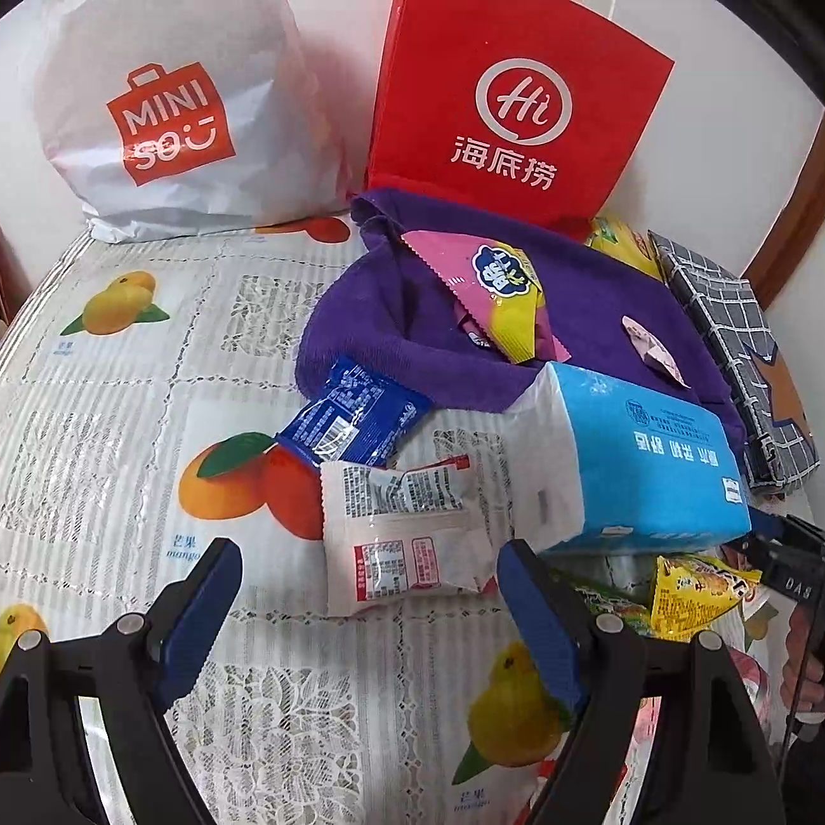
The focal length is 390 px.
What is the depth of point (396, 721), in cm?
13.2
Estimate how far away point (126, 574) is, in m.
0.144
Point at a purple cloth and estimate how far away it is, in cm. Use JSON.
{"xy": [388, 316], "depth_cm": 20.4}
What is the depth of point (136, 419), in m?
0.184
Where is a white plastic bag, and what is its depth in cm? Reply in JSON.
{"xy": [187, 162], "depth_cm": 21.1}
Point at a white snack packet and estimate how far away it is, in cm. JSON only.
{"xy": [399, 531], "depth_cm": 15.9}
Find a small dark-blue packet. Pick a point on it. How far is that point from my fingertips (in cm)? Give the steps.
Where the fingertips would meet: pixel (369, 543), depth ≈ 13.1 cm
Small dark-blue packet: pixel (360, 414), depth ≈ 18.2 cm
Ahead = object depth − fingertip depth = 18.2 − 13.1 = 5.1 cm
Right of the fingertips ≈ -0.4 cm
Down from the fingertips ≈ -4.7 cm
Total distance = √(ahead² + right² + down²) = √(5.1² + (-0.4)² + (-4.7)²) = 6.9 cm
